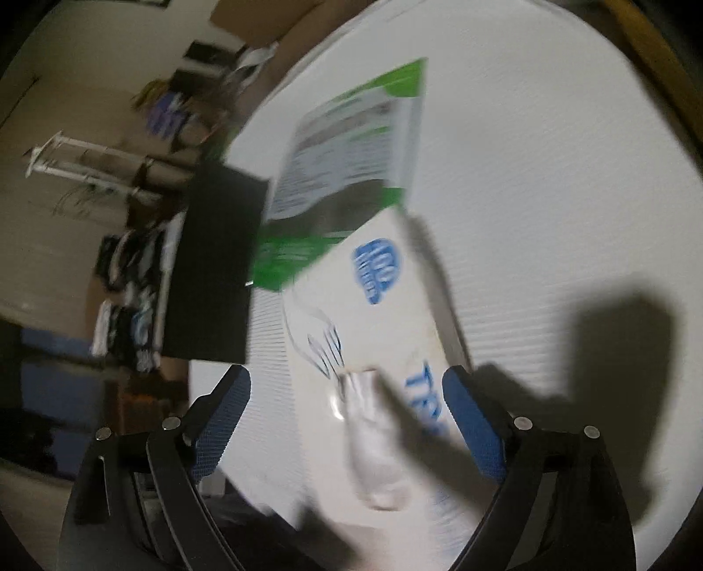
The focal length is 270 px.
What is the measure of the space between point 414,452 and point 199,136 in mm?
2078

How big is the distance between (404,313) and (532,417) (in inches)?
3.74

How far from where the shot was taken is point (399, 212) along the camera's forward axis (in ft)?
0.552

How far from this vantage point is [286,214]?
306 millimetres

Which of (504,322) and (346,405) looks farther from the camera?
(346,405)

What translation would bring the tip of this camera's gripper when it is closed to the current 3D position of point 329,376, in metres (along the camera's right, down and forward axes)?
(-0.012, 0.023, 0.056)

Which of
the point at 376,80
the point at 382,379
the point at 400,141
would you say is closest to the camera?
the point at 382,379

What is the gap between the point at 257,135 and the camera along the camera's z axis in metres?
0.521

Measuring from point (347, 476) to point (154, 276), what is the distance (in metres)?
1.219

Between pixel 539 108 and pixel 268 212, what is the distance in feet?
1.058

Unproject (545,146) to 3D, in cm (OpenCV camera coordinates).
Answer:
(12.6, -9.1, 11.6)

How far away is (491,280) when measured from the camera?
0.456 ft

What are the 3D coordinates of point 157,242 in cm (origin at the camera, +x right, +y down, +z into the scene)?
(-86.2, -22.8, 101.5)

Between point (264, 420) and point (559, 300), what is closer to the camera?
point (559, 300)

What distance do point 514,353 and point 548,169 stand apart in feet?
0.363

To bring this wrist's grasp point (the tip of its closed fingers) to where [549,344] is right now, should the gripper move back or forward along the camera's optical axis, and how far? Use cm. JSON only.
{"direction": "back", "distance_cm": 2.1}

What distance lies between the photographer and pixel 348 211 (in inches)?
9.19

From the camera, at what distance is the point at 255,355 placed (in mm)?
323

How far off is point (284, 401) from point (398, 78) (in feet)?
1.207

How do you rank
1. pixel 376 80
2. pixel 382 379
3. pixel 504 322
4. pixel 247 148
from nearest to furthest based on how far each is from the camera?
pixel 504 322
pixel 382 379
pixel 376 80
pixel 247 148

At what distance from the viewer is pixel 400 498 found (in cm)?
12.6

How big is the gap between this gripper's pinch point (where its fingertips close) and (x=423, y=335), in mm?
45

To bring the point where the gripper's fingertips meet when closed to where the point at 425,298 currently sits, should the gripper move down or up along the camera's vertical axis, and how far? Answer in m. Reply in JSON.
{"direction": "up", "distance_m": 0.033}

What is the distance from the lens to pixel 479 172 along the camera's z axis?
0.152 metres

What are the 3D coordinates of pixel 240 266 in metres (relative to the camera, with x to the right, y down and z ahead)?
(-0.140, -0.034, 0.346)

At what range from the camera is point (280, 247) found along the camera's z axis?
0.987ft

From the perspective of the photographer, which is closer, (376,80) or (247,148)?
(376,80)
